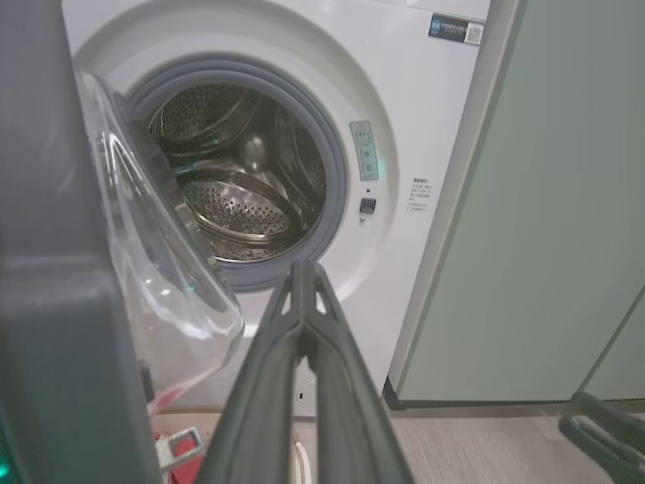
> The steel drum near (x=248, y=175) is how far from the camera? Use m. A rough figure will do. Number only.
0.80
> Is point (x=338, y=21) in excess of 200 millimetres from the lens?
Yes
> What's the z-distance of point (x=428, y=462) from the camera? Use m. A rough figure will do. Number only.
0.66
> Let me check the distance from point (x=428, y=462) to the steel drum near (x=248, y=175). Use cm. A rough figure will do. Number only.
72
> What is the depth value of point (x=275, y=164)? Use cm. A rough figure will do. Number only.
80
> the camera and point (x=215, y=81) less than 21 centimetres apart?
No
